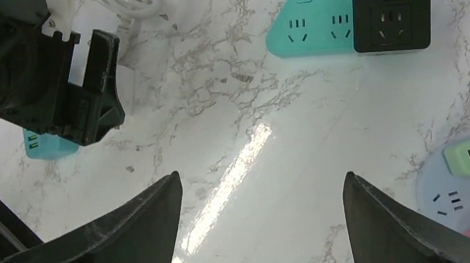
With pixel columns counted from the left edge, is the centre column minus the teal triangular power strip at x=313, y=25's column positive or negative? Negative.
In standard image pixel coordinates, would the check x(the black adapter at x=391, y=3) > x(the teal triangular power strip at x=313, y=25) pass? Yes.
